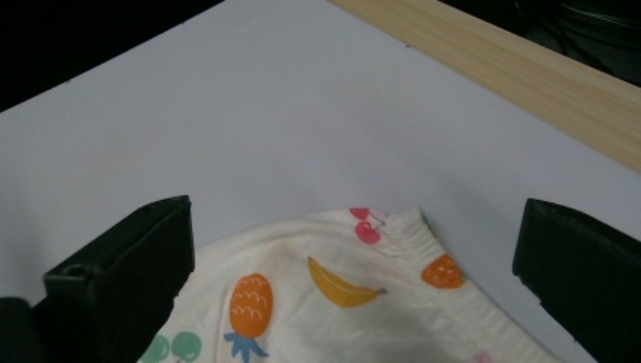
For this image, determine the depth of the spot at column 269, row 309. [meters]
0.170 m
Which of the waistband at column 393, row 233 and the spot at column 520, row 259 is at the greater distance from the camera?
The waistband at column 393, row 233
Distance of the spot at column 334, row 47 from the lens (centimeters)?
28.8 cm
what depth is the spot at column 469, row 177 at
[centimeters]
20.0 cm
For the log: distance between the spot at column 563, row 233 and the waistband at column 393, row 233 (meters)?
0.102 m
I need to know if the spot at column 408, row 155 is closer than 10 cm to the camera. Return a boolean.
False
